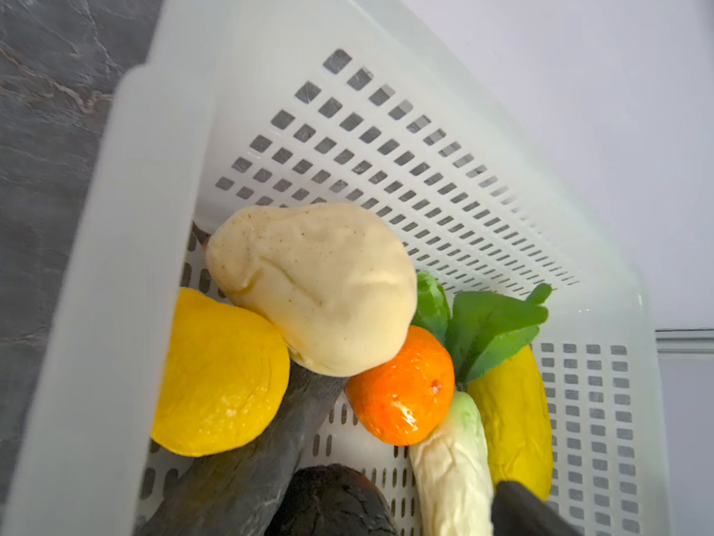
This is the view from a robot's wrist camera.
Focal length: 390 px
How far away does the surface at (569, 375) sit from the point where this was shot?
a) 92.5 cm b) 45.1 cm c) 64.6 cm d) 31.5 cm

d

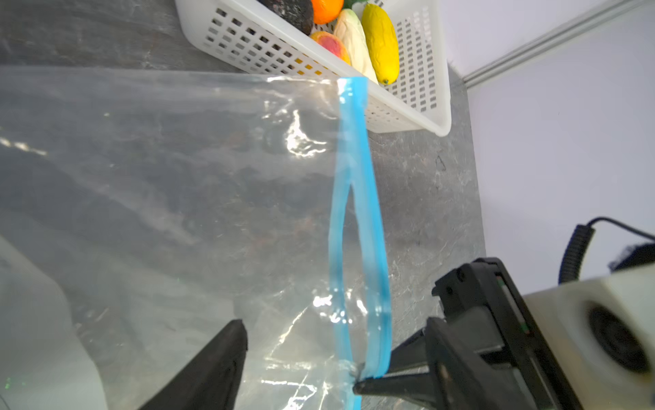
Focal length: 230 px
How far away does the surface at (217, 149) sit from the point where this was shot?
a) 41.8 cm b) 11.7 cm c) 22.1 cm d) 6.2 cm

c

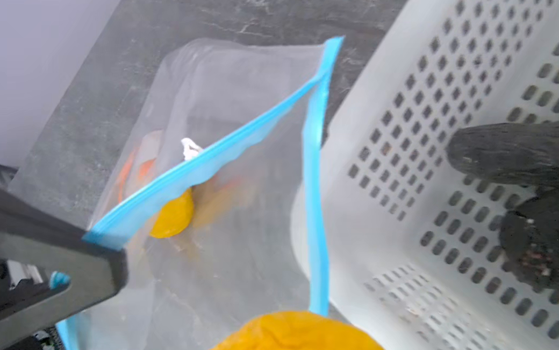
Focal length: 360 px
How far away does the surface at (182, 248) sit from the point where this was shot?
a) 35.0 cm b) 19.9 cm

a

